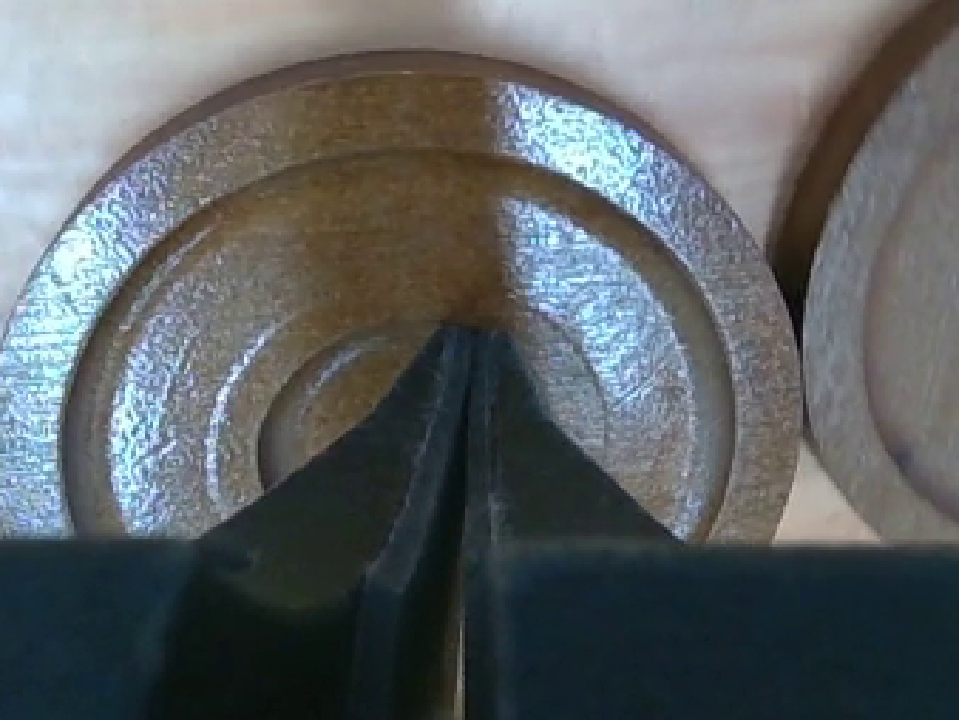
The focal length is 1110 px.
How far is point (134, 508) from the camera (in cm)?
15.3
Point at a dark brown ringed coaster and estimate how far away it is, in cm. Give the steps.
Position in the image: (239, 290)
Endpoints: (25, 292), (779, 299)
Apparent size = √((779 − 25)² + (299 − 292)²) = 754 px
Real size ≈ 9.9 cm
Depth = focal length × real size ÷ apparent size = 1110 × 9.9 ÷ 754 = 14.6 cm
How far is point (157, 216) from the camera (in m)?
0.139
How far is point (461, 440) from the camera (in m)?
0.105
